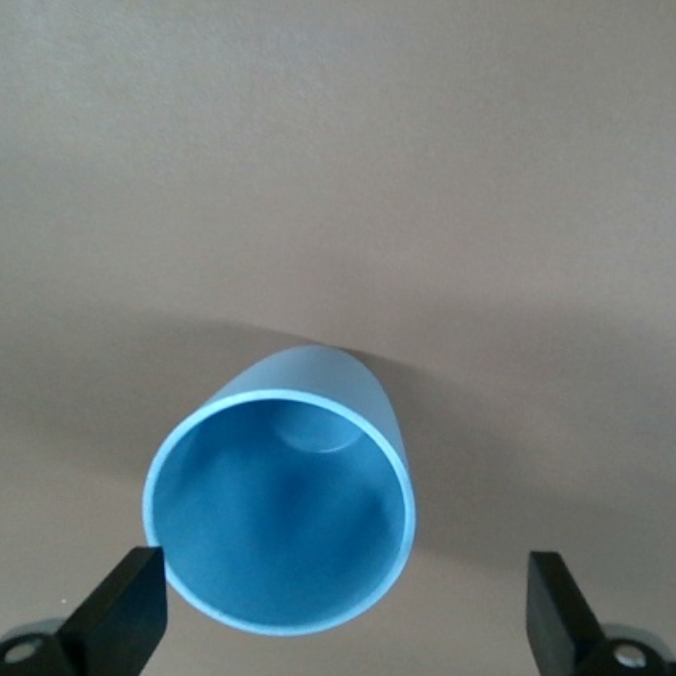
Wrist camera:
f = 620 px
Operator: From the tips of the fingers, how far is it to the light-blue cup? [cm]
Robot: Looks like 9.8 cm.
